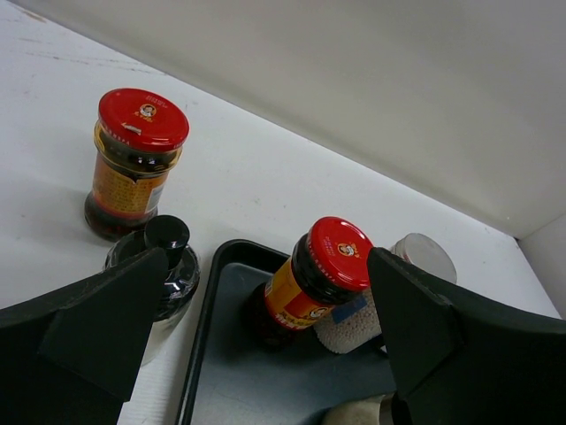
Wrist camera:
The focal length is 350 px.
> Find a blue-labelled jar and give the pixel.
(354, 320)
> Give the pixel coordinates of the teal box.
There isn't a teal box in this view.
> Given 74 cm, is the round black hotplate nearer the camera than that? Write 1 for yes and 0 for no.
This image doesn't seem to have a round black hotplate in it.
